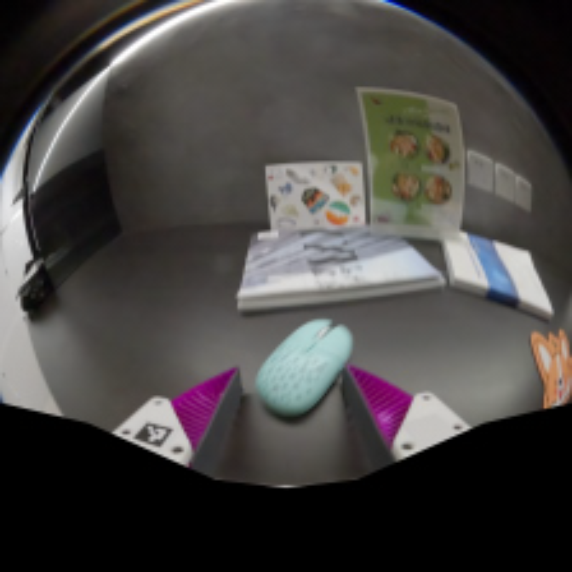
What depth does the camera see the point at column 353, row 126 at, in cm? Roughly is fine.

37 cm

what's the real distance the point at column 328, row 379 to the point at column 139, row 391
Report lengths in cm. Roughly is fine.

20 cm

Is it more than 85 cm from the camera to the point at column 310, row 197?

no

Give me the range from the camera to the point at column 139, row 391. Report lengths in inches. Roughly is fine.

7 in

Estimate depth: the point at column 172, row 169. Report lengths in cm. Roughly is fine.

53 cm

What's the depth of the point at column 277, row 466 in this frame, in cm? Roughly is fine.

13 cm

